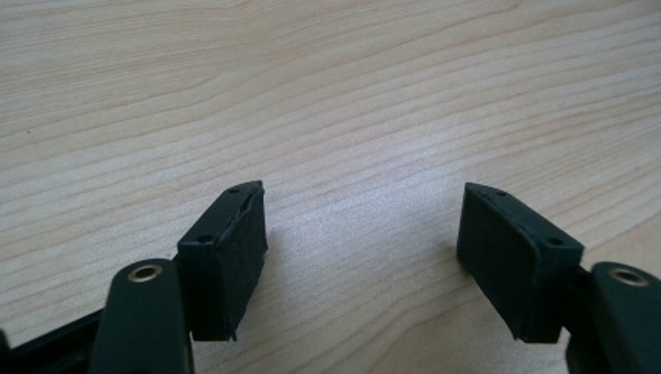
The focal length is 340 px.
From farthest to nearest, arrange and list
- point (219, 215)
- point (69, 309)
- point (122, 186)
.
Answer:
point (122, 186)
point (69, 309)
point (219, 215)

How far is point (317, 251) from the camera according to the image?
10.8 centimetres

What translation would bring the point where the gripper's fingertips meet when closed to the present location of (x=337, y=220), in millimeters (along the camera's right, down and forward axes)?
(-7, 4, 1)

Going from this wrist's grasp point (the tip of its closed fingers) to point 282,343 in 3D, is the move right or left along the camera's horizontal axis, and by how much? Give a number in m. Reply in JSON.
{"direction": "left", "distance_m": 0.023}

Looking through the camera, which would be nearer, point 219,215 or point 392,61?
point 219,215

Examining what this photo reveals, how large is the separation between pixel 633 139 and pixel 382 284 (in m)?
0.118

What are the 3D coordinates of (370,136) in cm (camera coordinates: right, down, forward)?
(1.5, -2.0, 13.2)

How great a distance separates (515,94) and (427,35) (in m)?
0.050

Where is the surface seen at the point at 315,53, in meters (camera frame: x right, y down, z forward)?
(-0.007, -0.061, 0.155)

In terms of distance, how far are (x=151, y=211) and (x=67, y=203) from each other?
30 millimetres

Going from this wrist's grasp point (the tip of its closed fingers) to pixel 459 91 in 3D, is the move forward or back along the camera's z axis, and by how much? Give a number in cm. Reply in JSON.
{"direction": "forward", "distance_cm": 3.1}

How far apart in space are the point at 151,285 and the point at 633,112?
7.19 inches

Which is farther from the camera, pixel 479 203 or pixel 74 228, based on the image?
pixel 74 228

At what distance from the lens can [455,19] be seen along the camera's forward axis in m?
0.169

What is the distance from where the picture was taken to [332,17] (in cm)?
16.9

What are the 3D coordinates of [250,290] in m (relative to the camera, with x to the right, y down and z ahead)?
(-0.019, 0.025, 0.081)

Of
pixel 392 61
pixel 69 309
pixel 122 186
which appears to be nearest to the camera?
pixel 69 309

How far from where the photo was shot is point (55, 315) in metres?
0.098

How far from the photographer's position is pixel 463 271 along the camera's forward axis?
0.106 metres

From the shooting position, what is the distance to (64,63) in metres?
0.150

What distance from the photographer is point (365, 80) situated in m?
0.147

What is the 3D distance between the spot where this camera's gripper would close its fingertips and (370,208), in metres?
0.005

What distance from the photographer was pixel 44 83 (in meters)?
0.144

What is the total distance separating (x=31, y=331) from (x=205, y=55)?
120 mm

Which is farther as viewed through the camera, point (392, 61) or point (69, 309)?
point (392, 61)

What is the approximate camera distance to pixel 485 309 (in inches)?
3.94
